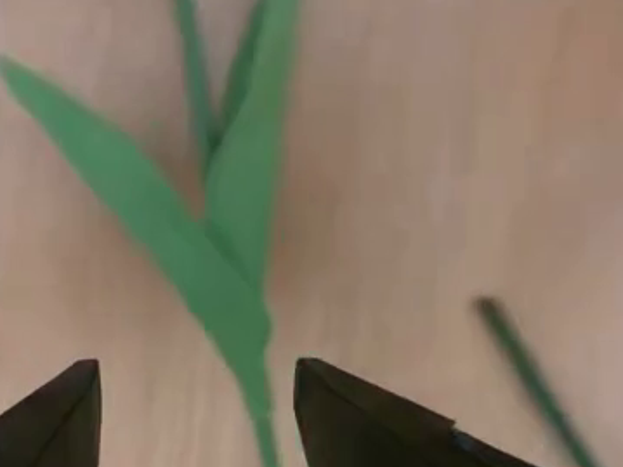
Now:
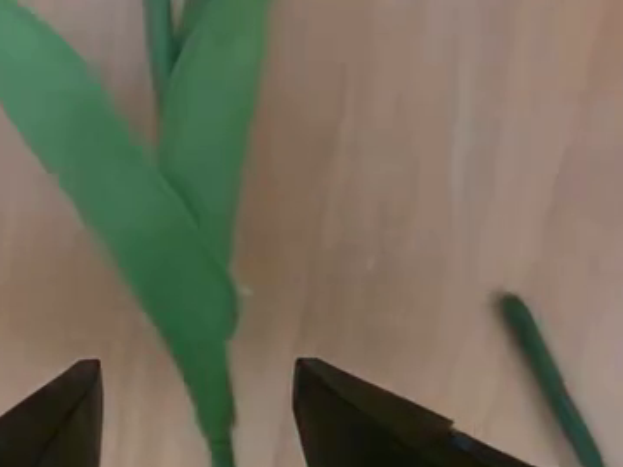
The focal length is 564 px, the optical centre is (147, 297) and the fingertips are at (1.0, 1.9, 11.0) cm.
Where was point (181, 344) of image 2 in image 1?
[229, 351]
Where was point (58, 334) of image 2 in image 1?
[137, 347]
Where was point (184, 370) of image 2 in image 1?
[234, 368]
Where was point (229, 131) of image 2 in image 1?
[257, 191]
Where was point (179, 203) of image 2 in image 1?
[217, 253]
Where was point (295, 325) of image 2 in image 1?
[319, 329]
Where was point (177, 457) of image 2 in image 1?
[231, 434]
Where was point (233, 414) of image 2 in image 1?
[272, 400]
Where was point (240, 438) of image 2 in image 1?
[278, 419]
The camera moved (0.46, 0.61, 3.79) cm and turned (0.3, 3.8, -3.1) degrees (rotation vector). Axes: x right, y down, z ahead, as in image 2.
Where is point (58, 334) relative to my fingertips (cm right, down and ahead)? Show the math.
Same point in image 1: (137, 347)
Lens distortion: small
Without the rotation = (137, 347) rotated by (-0.3, -3.8, 3.1) degrees = (97, 349)
Shift in x = 97 − 58 = 39 px
Pixels from centre = 97 − 147 = -50 px
Depth = (focal length × move right − pixels from centre × move ahead) / shift = (564 × 0.46 − (-50) × 3.79) / 39 = (259.44 − (-189.5)) / 39 = 448.94 / 39 = 11.5 cm
Right of the camera = (x − centre x) × depth / focal length = (58 − 147) × 11.5 / 564 = -1.8 cm
Down from the camera = (y − centre y) × depth / focal length = (334 − 297) × 11.5 / 564 = 0.8 cm
Offset = (right, down, depth) − fingertips = (-1.8, 0.8, 11.5) − (1.0, 1.9, 11.0) = (-2.8, -1.1, 0.5) cm
If I closed now, would that point be between the fingertips? maybe
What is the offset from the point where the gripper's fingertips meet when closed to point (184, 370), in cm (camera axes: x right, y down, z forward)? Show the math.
Same point in image 1: (234, 368)
Lens distortion: small
Without the rotation = (234, 368) rotated by (-0.3, -3.8, 3.1) degrees = (192, 374)
Shift in x = 192 − 184 = 8 px, too small to triangulate
Estimated depth ≈ 12.0 cm
Right of the camera = (x − centre x) × depth / focal length = (184 − 147) × 12.0 / 564 = 0.8 cm
Down from the camera = (y − centre y) × depth / focal length = (370 − 297) × 12.0 / 564 = 1.6 cm
Offset = (right, down, depth) − fingertips = (0.8, 1.6, 12.0) − (1.0, 1.9, 11.0) = (-0.2, -0.3, 1.0) cm
If I closed now, would that point be between the fingertips? maybe
